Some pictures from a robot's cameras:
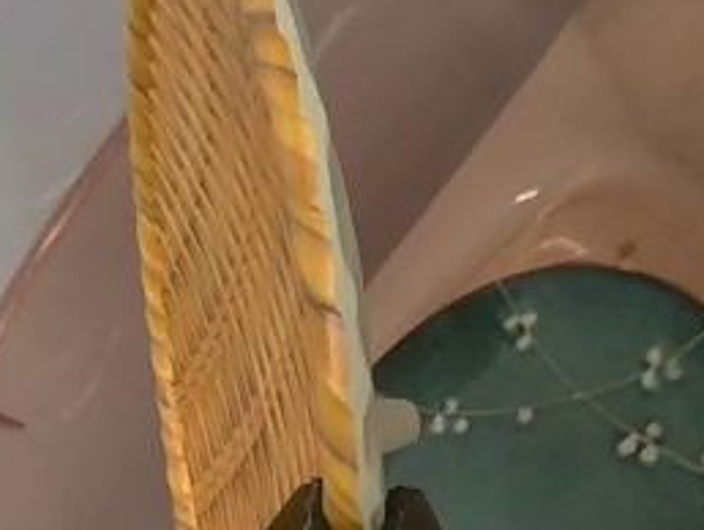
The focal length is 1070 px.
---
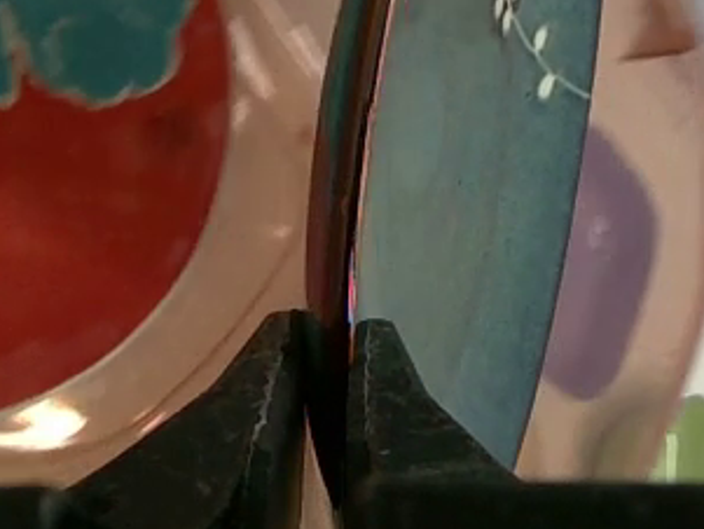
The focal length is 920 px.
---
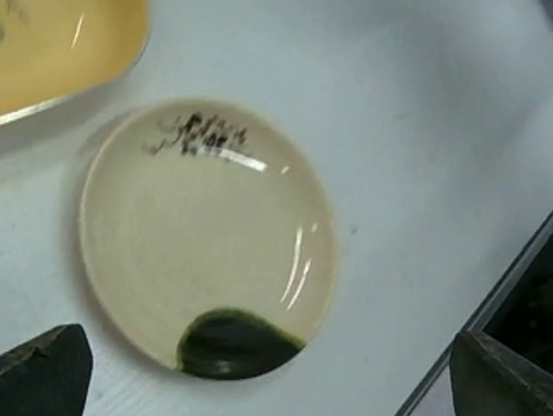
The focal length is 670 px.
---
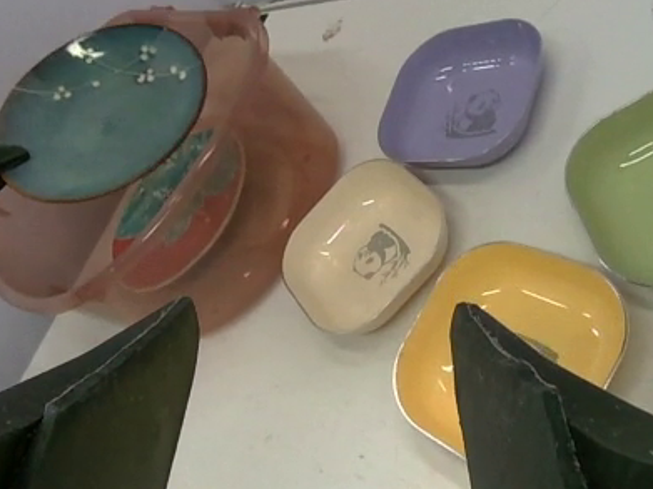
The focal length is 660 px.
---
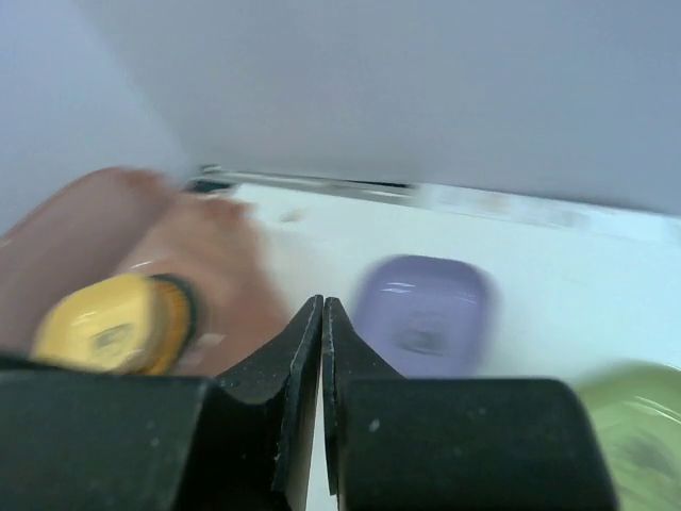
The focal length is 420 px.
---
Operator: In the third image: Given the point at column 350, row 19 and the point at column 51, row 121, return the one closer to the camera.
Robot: The closer one is the point at column 51, row 121.
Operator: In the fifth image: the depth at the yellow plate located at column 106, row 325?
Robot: 483 millimeters, roughly.
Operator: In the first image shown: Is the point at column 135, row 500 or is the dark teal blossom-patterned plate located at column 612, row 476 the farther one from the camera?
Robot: That's the point at column 135, row 500.
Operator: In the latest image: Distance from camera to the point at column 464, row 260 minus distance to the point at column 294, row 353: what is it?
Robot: Around 397 millimeters deeper.
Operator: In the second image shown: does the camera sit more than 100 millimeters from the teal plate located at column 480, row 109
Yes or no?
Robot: Yes.
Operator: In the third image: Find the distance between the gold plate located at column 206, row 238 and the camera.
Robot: The gold plate located at column 206, row 238 sits about 362 millimeters away.
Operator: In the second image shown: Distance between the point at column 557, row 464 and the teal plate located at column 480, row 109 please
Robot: 434 millimeters or so.
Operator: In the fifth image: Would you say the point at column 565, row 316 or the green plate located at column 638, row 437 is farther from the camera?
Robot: The point at column 565, row 316 is further away.
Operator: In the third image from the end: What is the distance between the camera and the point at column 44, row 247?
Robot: 317 millimeters or so.
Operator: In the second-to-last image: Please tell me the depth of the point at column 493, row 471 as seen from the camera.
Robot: It's about 109 millimeters away.
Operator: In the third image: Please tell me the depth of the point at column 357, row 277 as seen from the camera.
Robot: Roughly 418 millimeters from the viewpoint.
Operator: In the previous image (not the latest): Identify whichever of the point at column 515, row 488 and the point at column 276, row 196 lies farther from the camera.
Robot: That's the point at column 276, row 196.
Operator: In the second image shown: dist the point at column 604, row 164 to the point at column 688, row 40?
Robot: I get 220 millimeters.
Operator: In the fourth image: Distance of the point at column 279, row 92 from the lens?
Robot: Roughly 579 millimeters.
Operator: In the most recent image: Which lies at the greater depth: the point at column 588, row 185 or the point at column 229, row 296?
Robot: I think the point at column 229, row 296.
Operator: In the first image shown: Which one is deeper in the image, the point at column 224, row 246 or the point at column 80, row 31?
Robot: The point at column 80, row 31 lies farther out.
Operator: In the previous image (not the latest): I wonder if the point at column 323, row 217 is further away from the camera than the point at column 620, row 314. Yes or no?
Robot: Yes.
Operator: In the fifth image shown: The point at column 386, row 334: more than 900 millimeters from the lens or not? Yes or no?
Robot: No.
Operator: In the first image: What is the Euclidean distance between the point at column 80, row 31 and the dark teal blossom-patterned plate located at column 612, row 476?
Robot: Looks like 293 millimeters.
